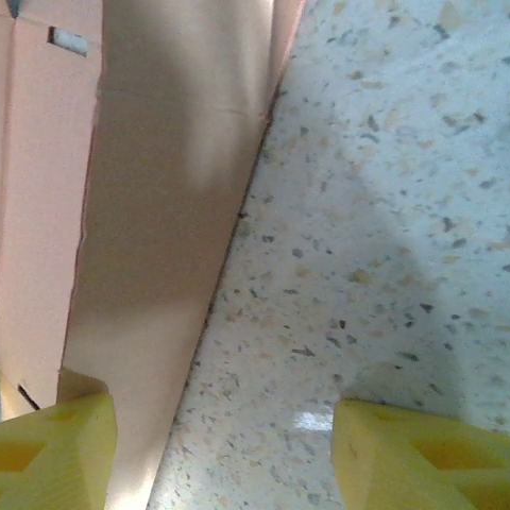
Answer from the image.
I need to know whether the box at (101, 282) is less than 2 cm from the hand's fingertips. Answer yes or no.
Answer:
No
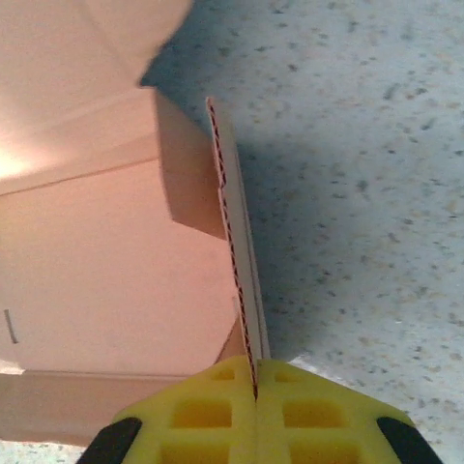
I need to know whether the paper box at (99, 275) is less than 20 cm from the hand's fingertips. Answer yes or no.
Answer:
Yes
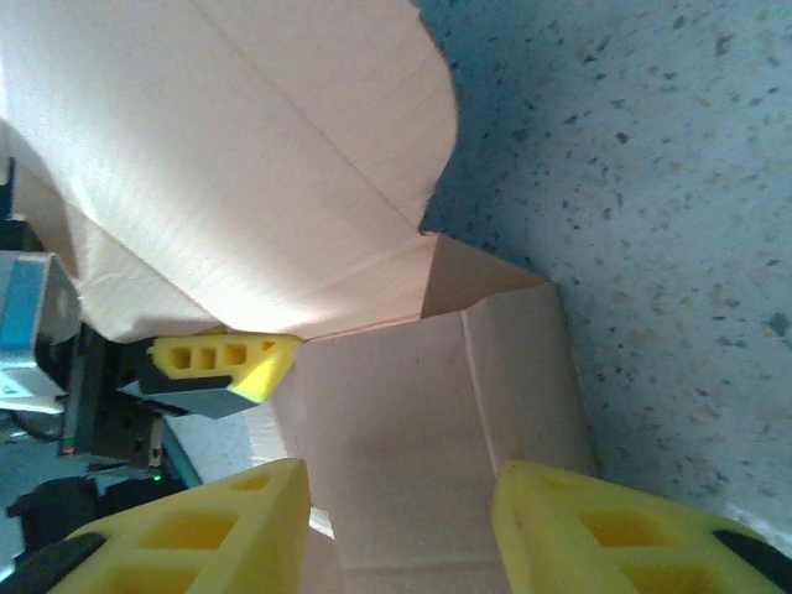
I need to know whether the paper box at (405, 415) is less than 2.5 cm from the hand's fingertips. Answer yes or no.
Answer:
Yes
